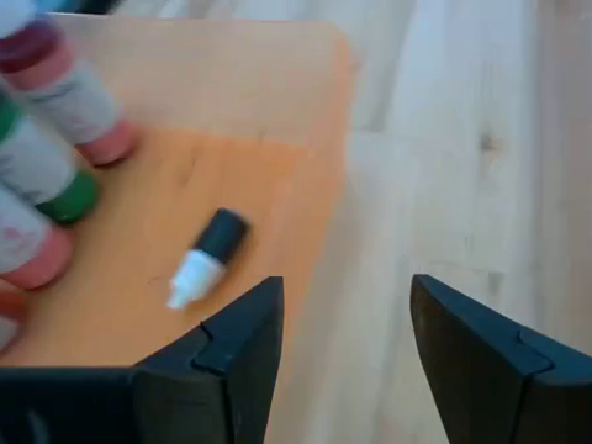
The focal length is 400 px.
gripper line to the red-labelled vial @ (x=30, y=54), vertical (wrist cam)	2.6 inches up.
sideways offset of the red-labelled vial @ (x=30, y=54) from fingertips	5.3 inches to the left.
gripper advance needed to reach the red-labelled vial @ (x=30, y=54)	3.6 inches.
